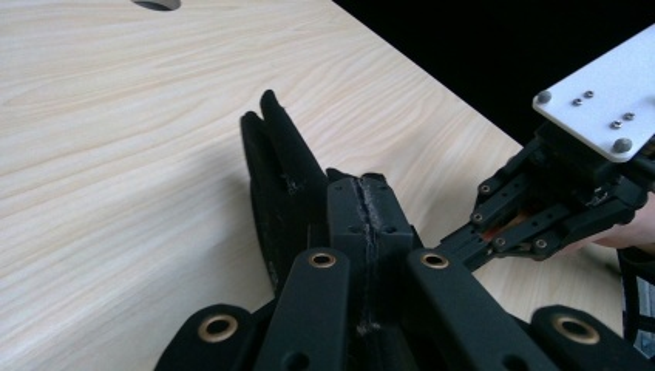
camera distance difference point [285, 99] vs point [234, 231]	9.9 cm
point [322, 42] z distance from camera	39.8 cm
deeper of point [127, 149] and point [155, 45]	point [155, 45]
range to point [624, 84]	17.6 cm
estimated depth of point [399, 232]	8.0 cm
